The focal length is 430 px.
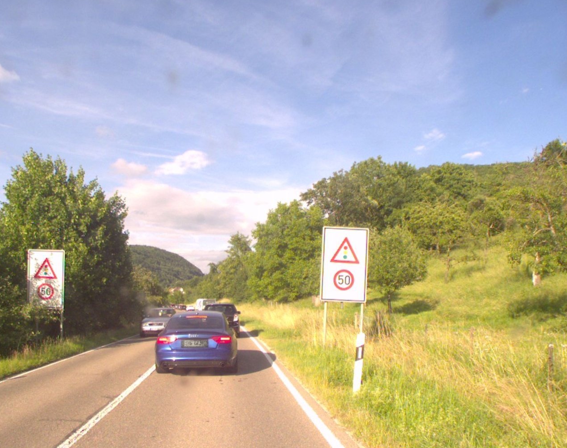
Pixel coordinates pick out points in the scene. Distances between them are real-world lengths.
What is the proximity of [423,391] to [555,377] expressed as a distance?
87.9 inches

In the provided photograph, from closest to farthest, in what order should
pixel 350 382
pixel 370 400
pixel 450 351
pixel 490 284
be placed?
pixel 370 400 < pixel 350 382 < pixel 450 351 < pixel 490 284

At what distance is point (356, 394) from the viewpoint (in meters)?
6.53

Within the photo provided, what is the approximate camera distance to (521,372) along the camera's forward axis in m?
8.42

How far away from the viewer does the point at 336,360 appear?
970 cm

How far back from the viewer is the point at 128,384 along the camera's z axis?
7.58 m

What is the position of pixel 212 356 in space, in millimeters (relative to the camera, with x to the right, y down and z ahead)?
(-1441, 2627, 8350)

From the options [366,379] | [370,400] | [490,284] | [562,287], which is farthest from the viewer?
[490,284]

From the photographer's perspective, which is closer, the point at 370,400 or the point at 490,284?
the point at 370,400

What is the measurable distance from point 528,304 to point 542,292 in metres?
2.83

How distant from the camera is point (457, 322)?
20.5m

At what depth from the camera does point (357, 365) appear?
893 centimetres

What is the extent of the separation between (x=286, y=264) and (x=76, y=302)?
34541mm

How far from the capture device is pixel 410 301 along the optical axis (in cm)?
3230

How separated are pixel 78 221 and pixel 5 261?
3.97 m

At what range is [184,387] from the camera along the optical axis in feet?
24.8

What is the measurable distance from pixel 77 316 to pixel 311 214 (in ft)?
121

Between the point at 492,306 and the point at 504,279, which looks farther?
the point at 504,279

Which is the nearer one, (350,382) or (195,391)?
(195,391)

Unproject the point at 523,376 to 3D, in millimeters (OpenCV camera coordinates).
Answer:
(4224, 2710, 8081)

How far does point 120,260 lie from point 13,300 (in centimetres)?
861

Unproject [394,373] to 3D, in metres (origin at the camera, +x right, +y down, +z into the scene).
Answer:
(1.93, 2.61, 7.68)

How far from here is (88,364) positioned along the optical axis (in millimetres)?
10126
